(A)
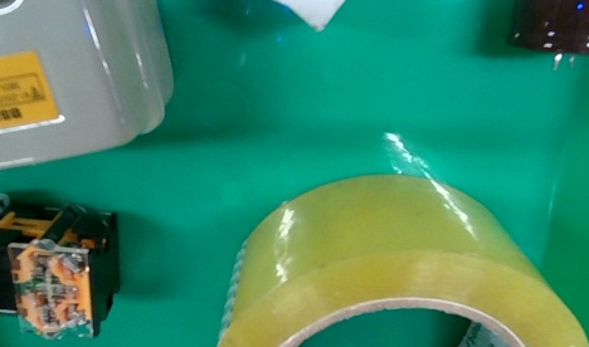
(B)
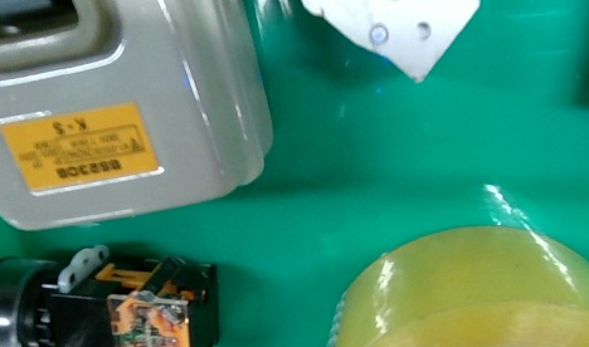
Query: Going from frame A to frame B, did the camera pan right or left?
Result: left
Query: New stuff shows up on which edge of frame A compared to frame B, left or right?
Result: right
